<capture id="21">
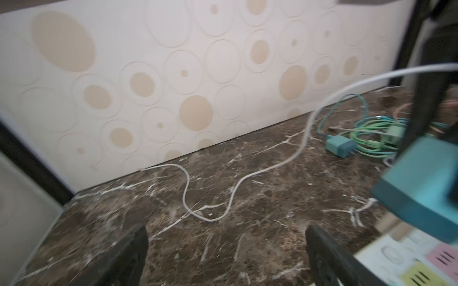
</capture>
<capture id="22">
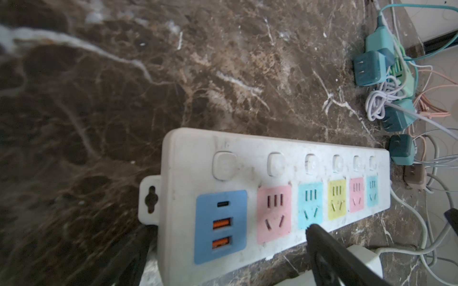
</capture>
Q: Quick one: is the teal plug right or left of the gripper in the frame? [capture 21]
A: right
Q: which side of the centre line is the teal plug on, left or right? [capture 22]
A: right
